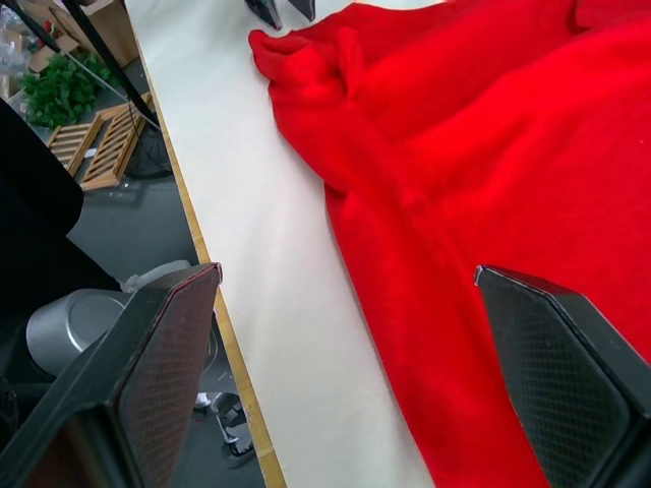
deeper object, point (570, 464) vs point (523, 38): point (523, 38)
point (225, 75) observed depth (centimeters): 33.3
distance camera to point (377, 165) (centimeters): 22.4
Euclidean distance point (377, 165) to point (570, 464) (centimeters): 17.8
which nearer point (470, 21) vs point (258, 215): point (258, 215)
est. distance point (258, 215) to point (225, 75) (centimeters): 16.5
Distance (point (523, 38), point (284, 334)) (centimeters): 26.4
